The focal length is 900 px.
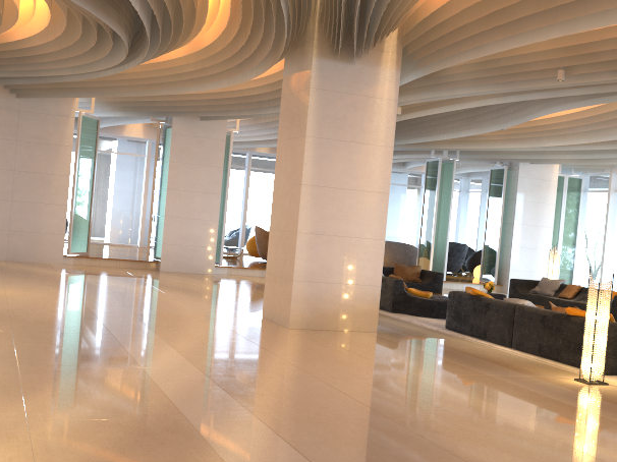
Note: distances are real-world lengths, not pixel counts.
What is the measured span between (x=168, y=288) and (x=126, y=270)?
4.14m

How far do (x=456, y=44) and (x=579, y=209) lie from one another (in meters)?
15.4

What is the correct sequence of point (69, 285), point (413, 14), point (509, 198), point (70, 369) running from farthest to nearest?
point (509, 198)
point (69, 285)
point (413, 14)
point (70, 369)

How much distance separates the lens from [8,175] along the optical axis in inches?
785

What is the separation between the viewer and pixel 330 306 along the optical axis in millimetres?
11884

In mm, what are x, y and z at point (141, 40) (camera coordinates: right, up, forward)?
(-2377, 2720, 13129)

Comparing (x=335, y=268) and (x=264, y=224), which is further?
(x=264, y=224)

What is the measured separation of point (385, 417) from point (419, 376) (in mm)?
2135

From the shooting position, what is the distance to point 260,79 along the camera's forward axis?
16841 millimetres

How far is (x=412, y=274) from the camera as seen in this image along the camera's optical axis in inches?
768

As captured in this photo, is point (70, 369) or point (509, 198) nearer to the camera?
point (70, 369)

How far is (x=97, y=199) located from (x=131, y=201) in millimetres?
1022

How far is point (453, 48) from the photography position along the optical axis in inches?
430

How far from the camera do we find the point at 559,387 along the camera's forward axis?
8.69m

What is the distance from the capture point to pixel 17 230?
20.0 m

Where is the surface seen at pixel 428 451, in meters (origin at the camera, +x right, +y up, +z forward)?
(0.76, -1.40, 5.69)

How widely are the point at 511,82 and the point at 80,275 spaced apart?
9.34 m

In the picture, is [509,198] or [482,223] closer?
[509,198]

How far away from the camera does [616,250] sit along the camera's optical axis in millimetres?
23723

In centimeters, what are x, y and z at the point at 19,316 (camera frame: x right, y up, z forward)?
(-333, -100, 1071)

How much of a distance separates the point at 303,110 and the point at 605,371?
5.04m

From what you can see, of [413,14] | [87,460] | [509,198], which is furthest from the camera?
[509,198]

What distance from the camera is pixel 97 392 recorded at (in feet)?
22.2
